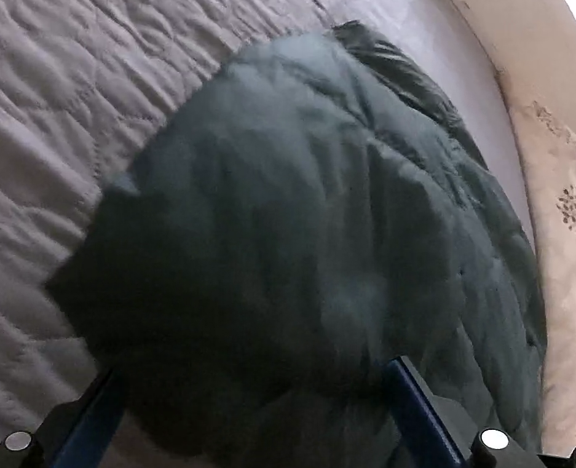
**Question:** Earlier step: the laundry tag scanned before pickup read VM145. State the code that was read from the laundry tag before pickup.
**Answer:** The laundry tag read VM145.

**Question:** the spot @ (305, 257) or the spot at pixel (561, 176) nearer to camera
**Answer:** the spot @ (305, 257)

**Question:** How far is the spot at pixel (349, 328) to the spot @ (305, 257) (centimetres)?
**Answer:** approx. 2.9 centimetres

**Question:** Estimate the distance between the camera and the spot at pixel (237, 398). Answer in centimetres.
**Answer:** approx. 12.1 centimetres

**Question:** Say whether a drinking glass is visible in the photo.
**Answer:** No, there isn't one

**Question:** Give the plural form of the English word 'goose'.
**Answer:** Geese

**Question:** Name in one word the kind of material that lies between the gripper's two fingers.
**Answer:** Fabric

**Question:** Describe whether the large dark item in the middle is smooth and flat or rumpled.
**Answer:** Rumpled

